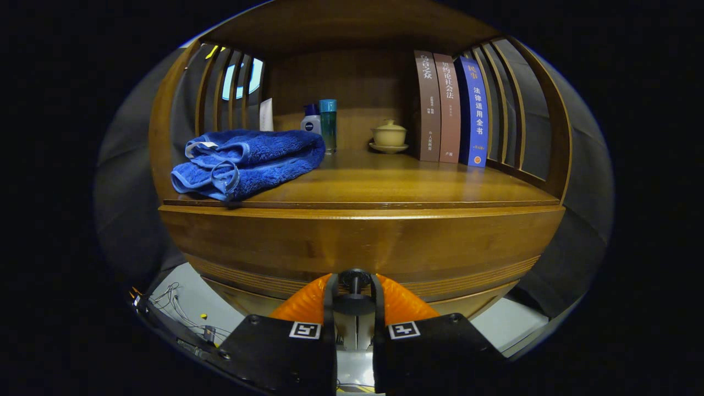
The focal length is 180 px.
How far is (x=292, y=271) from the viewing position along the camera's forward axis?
13.6 cm

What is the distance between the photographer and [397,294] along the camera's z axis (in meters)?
0.098

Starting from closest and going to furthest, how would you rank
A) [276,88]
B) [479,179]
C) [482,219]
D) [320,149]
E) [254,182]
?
[482,219] < [254,182] < [479,179] < [320,149] < [276,88]

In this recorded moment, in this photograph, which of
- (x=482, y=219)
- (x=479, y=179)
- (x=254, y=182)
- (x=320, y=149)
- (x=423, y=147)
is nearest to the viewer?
(x=482, y=219)

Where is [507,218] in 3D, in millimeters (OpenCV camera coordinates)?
(123, 12, 108)

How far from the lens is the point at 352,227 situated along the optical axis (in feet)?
0.382

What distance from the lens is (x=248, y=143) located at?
0.468 ft

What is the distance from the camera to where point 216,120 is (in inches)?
8.54

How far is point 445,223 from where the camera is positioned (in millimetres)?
112

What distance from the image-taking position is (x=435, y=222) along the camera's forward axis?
11.2cm

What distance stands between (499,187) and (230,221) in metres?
0.271

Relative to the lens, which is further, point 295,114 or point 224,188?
point 295,114

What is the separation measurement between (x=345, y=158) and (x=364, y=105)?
0.203 m

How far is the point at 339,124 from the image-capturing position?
1.342ft

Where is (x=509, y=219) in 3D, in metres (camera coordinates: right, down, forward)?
(0.126, 0.013, 0.108)

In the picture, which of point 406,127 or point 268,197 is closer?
point 268,197

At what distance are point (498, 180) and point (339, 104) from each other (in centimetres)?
39.5

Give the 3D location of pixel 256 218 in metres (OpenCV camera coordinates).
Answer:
(-0.073, 0.011, 0.117)

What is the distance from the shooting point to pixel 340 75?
1.117 ft

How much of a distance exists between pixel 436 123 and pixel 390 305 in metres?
0.306

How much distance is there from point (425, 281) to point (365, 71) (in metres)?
0.507

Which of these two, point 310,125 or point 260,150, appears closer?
point 260,150

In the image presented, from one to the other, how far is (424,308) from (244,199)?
0.162 metres
